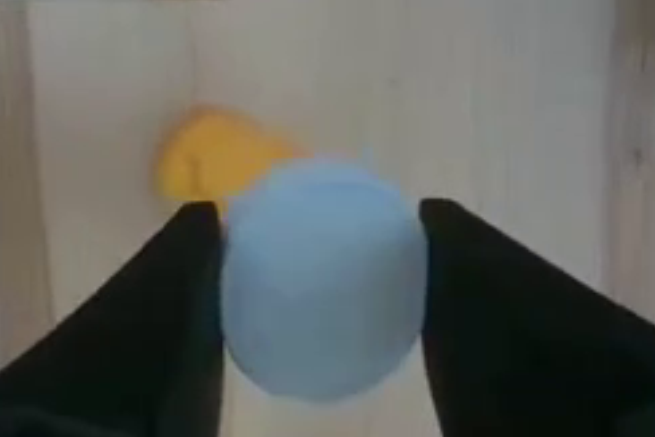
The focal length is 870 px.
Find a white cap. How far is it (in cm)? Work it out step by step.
Pixel: (320, 229)
Opposite edges: (323, 162), (323, 400)
Size in pixels = 400 − 162 = 238 px
Actual size ≈ 2.6 cm
Distance from the camera = focal length × actual size ÷ size in pixels = 870 × 2.6 ÷ 238 = 9.5 cm
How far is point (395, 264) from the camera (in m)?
0.093
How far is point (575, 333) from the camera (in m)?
0.069
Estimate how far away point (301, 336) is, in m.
0.092
